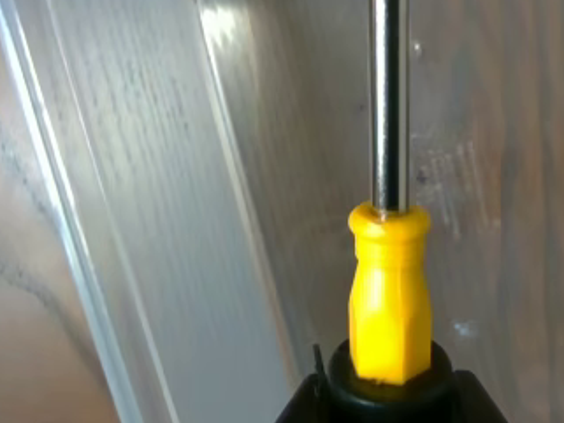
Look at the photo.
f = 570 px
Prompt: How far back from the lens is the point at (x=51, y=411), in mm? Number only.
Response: 299

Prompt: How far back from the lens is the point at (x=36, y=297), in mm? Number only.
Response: 288

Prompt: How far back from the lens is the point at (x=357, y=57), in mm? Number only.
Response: 226

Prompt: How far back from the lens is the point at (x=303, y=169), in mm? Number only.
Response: 241

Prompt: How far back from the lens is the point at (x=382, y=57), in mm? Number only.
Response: 82

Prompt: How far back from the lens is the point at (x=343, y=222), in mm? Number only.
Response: 241

